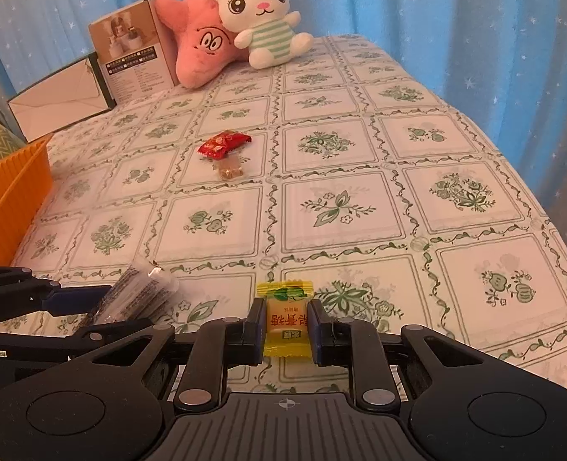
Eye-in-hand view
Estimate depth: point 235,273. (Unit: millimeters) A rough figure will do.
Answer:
208
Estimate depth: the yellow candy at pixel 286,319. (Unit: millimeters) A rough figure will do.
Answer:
135
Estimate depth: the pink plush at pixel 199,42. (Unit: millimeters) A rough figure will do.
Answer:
459
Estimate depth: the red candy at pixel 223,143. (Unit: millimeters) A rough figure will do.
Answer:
300
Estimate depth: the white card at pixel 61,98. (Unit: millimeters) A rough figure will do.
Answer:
483
